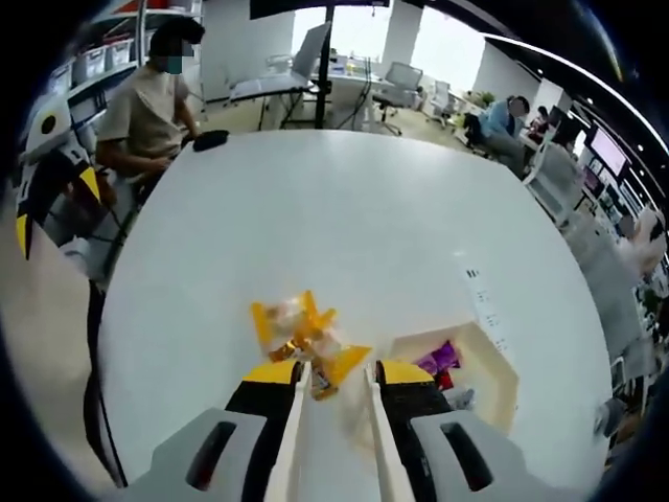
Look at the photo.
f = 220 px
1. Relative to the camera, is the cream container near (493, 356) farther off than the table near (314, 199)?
no
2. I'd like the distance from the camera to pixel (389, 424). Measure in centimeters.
5.8 centimeters
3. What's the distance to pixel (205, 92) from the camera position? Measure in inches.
114.4 inches
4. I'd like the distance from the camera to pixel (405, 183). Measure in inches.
17.0 inches
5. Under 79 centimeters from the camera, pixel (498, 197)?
yes
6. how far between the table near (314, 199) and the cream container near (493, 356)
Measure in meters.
0.360 meters
